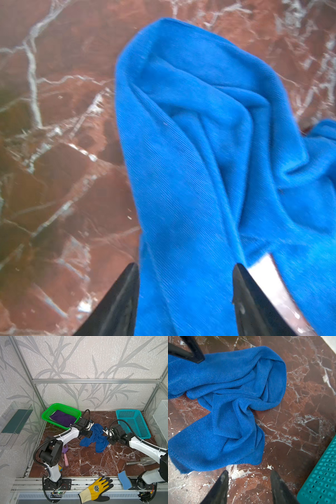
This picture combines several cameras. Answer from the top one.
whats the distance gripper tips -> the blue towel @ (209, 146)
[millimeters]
104 millimeters
